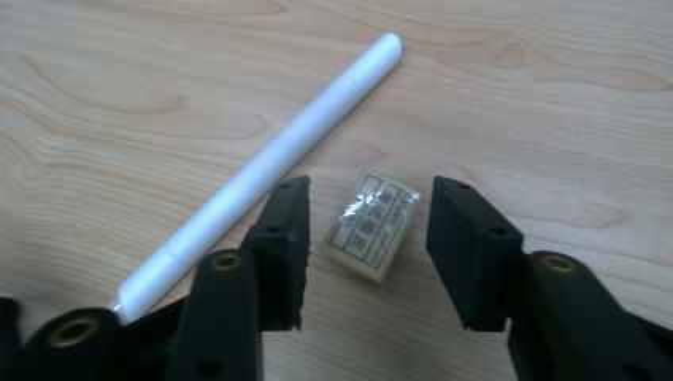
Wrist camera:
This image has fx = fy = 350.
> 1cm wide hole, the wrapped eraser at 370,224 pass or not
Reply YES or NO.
NO
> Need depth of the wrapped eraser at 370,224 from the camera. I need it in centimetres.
Close to 11.1cm.
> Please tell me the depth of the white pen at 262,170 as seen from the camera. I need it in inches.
Somewhere near 4.9in.
